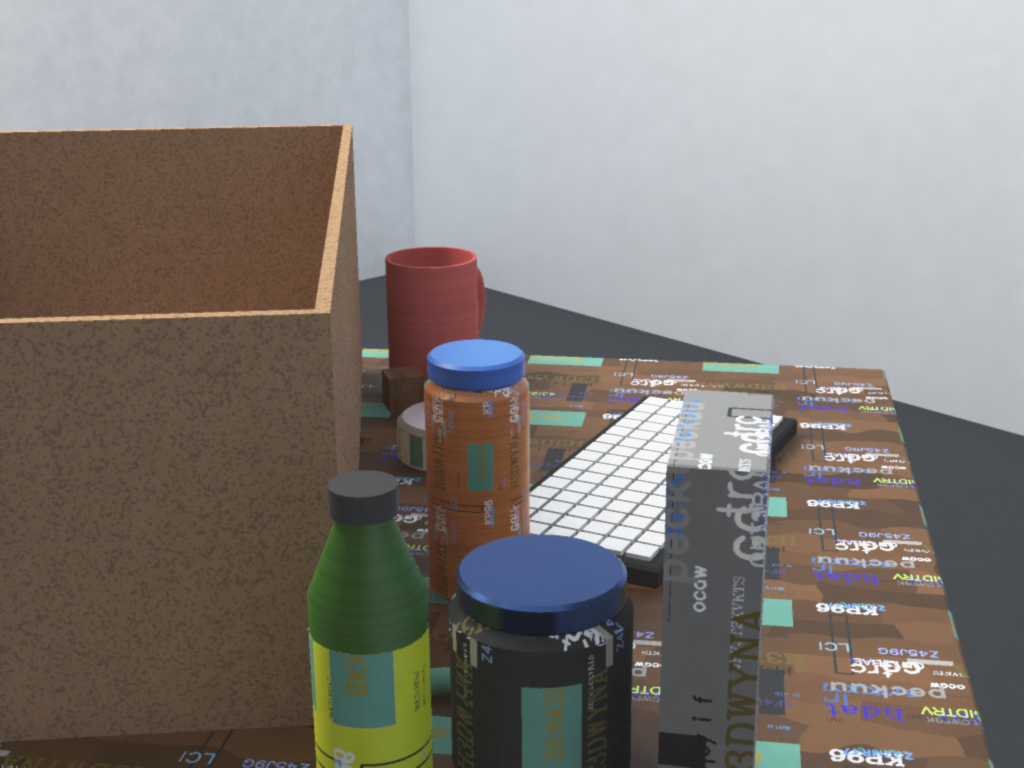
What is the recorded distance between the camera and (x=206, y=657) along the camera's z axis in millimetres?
732

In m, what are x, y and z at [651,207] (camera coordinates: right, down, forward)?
(0.428, -0.542, 4.461)

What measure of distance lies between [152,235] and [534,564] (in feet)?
2.276

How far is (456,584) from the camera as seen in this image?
66.9cm

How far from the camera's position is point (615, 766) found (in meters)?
0.678

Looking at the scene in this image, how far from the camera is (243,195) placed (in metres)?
1.252

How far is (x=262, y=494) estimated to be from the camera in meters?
0.707

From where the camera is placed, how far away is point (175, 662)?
0.731 meters

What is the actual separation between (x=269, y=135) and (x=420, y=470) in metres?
0.351

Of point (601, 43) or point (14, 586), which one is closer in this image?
point (14, 586)

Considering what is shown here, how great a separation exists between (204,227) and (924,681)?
0.741 m

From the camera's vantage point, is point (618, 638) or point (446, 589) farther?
point (446, 589)

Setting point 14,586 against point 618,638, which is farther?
point 14,586

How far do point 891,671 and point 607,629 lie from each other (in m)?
0.223

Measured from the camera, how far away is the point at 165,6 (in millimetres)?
4474

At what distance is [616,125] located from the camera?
449.3 centimetres

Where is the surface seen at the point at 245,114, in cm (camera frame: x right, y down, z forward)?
(-87.2, -88.2, 475.5)
